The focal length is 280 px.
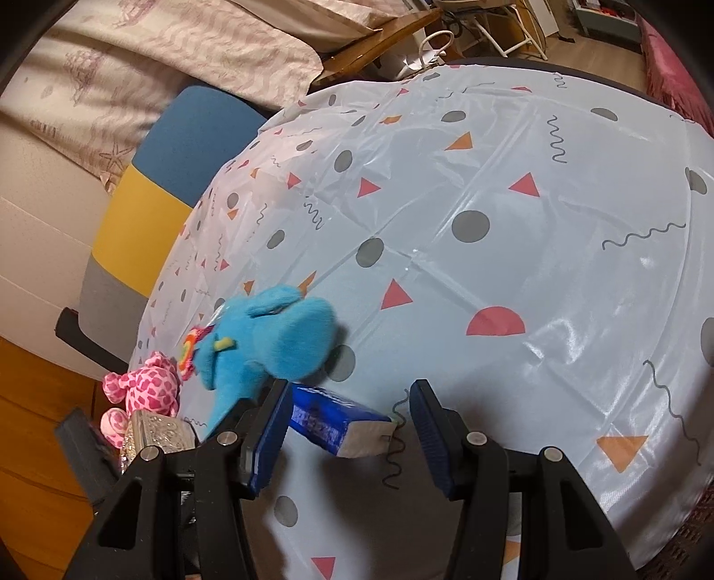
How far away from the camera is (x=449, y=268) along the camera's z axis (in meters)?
0.190

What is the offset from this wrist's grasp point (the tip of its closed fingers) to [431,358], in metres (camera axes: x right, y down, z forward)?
(0.052, -0.006, 0.045)

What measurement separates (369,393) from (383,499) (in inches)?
3.08

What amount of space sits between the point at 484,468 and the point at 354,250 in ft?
0.732

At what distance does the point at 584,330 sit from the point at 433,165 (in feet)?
0.661

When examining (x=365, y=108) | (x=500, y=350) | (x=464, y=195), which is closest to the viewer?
(x=500, y=350)

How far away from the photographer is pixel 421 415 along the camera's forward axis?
0.328 ft

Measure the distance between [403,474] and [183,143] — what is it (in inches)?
38.11

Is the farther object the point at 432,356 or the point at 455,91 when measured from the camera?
the point at 455,91

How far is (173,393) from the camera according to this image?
0.374 meters

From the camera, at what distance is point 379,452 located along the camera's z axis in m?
0.159

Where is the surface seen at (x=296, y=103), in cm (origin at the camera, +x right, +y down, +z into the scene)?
(-13.8, -52.6, 53.5)

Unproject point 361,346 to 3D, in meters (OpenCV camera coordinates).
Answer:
(0.008, 0.027, 0.213)

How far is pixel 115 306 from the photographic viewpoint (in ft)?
2.533

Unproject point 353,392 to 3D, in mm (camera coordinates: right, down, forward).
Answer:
(2, 61, 202)

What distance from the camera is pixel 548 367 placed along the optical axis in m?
0.124

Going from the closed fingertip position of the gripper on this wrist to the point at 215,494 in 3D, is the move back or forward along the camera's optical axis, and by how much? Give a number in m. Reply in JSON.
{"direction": "back", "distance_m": 0.078}

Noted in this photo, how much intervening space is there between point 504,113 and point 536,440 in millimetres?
296

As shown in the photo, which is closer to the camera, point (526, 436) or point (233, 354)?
point (526, 436)

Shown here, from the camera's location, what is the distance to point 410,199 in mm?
235

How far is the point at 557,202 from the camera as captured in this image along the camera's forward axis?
0.147 metres

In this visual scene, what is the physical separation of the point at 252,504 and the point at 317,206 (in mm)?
348

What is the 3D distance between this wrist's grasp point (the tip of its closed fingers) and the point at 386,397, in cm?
6.4

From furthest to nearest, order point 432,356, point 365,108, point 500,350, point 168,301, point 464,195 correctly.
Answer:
1. point 168,301
2. point 365,108
3. point 464,195
4. point 432,356
5. point 500,350

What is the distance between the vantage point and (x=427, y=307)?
0.190 metres

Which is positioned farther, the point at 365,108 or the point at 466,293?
the point at 365,108

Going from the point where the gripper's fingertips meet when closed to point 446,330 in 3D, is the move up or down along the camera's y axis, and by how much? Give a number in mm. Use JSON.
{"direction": "up", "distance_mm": 24}
